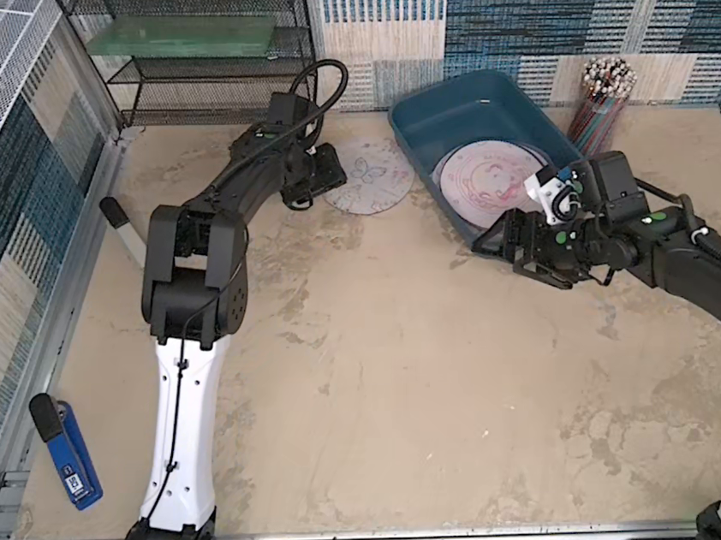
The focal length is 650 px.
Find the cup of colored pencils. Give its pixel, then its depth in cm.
(608, 80), 102.9 cm
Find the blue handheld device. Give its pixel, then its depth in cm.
(55, 418), 83.7 cm
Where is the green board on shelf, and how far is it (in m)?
(129, 37), 0.997 m
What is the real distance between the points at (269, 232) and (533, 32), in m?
0.574
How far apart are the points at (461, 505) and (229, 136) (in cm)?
74.1
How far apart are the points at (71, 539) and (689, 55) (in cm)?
120.9
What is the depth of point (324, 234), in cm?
106.6
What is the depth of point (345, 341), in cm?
95.1
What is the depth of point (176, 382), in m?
0.650
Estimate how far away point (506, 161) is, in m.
1.102
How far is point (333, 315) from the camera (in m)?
0.974
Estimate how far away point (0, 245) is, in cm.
92.6
